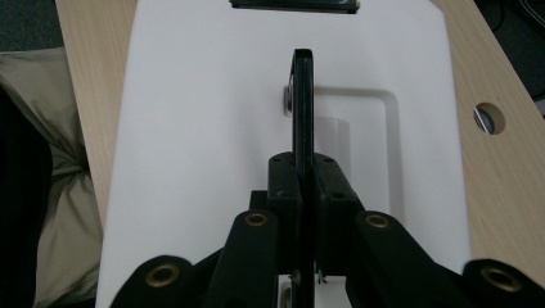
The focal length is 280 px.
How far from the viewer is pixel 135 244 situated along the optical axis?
129 millimetres

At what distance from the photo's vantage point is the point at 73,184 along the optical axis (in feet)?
1.331

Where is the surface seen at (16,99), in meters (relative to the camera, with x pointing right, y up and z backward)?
(-0.357, 0.076, -0.387)

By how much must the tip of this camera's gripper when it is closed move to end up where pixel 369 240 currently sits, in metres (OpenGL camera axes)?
(0.013, -0.013, 0.049)

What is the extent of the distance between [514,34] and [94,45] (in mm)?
1926

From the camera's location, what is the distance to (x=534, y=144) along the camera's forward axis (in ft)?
1.302

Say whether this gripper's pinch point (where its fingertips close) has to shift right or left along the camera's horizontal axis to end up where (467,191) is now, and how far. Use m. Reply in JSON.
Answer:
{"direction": "right", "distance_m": 0.247}

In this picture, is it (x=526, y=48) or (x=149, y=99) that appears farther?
(x=526, y=48)

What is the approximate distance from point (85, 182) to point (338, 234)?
1.486 feet

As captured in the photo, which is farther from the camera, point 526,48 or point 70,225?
point 526,48

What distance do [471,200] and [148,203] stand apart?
39.3cm

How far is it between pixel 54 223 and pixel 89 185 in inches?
2.74

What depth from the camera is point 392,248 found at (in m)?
0.061

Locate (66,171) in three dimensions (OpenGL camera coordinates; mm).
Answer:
(-311, -26, -419)

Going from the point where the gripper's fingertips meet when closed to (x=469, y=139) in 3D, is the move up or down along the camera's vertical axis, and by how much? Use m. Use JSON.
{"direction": "up", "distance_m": 0.027}

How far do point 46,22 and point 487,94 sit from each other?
140.5 centimetres

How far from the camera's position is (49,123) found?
0.407m

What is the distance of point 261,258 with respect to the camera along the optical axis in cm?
5.9

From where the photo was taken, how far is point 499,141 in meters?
0.391

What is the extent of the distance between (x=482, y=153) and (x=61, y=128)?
60.9 cm

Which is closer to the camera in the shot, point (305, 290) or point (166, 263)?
point (166, 263)

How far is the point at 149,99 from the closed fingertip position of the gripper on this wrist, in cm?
9.3

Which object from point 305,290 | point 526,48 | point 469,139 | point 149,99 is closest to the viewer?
point 305,290

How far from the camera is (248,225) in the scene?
70 mm

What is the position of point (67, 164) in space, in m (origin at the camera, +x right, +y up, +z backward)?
(-0.313, -0.017, -0.424)

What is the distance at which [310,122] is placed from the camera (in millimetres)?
102

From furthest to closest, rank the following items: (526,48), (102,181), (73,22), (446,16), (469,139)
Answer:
(526,48), (446,16), (469,139), (73,22), (102,181)
